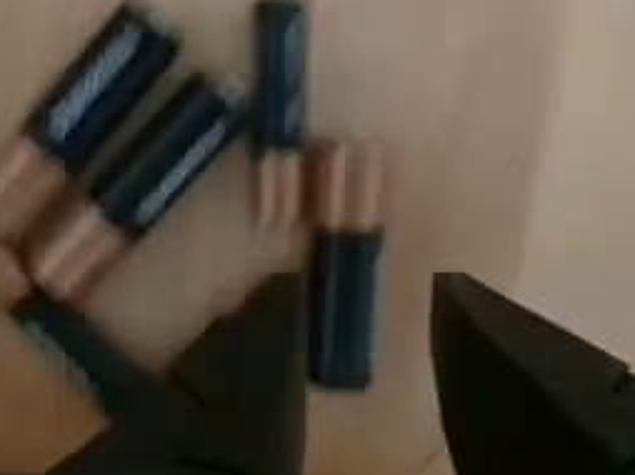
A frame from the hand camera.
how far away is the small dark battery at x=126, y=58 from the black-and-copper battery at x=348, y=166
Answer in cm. Around 4.6 centimeters.
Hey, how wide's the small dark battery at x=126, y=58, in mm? Around 13 millimeters.
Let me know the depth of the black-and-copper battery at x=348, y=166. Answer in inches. Around 6.1 inches.
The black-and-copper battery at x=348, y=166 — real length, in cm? Around 4.6 centimeters.
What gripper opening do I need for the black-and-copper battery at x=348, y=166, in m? Around 0.013 meters.
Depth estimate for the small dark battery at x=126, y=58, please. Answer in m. Around 0.143 meters.
